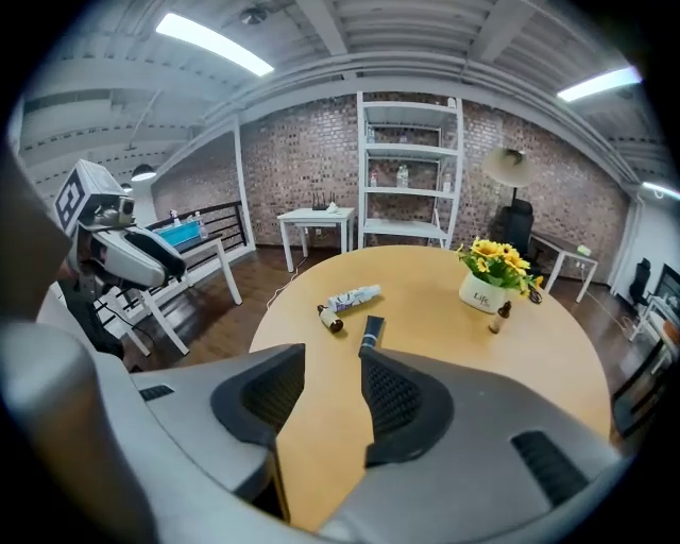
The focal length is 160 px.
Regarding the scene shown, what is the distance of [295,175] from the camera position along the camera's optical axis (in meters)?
2.308

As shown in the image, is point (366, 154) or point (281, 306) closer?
point (281, 306)

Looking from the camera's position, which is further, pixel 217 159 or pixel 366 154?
pixel 217 159

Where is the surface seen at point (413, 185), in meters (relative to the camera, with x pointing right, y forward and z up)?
(1.051, 1.904, 1.069)

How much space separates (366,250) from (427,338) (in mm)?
504

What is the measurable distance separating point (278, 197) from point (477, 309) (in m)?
2.892

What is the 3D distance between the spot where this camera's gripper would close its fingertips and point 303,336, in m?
0.239

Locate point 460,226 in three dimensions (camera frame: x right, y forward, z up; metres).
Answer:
(1.785, 1.919, 0.542)

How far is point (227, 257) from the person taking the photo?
2582 millimetres

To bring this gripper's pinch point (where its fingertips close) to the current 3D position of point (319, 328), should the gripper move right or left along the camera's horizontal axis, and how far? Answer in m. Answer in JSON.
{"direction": "left", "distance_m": 0.029}

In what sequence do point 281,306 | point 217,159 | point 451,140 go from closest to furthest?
point 281,306 < point 451,140 < point 217,159

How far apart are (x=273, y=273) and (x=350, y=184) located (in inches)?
66.10

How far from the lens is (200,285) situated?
1878mm

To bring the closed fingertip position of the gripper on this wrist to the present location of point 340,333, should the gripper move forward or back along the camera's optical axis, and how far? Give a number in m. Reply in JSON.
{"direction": "forward", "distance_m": 0.216}

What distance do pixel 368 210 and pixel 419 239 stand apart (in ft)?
2.831

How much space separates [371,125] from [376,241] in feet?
5.333

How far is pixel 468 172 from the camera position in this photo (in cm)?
159.8

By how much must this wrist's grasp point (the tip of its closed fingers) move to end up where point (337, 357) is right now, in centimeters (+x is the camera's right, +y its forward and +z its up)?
(1.0, 16.3, -11.8)

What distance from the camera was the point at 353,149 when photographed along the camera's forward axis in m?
1.935

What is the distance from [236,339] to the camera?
1.151 m

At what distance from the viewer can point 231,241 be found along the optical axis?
2815 millimetres

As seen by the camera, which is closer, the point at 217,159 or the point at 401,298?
the point at 401,298

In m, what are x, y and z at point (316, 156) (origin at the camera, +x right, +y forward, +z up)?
(-0.293, 2.100, 1.600)

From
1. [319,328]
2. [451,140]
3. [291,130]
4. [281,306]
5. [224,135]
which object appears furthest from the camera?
[224,135]

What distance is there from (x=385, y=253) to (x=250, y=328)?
1.289 meters

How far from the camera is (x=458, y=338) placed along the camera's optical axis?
27.4 centimetres

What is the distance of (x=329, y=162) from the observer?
209.1 centimetres
